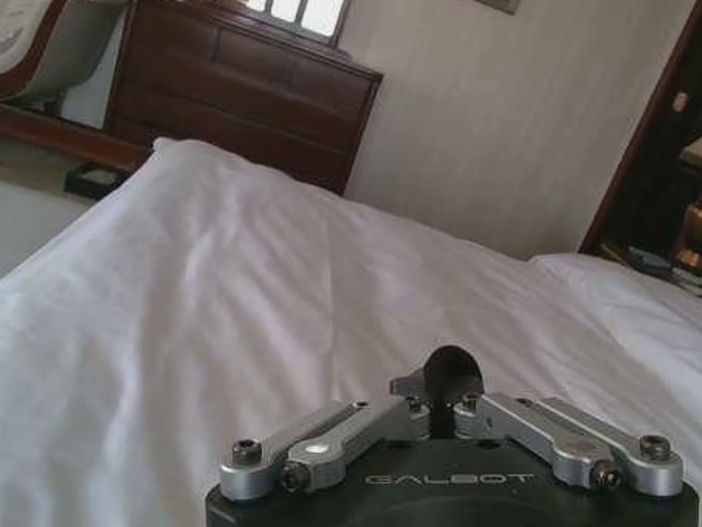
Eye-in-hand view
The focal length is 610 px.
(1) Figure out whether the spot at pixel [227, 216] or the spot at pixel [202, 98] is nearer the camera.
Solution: The spot at pixel [227, 216]
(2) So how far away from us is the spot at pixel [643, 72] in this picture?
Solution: 3321 millimeters
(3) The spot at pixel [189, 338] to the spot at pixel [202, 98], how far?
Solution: 2319 millimeters
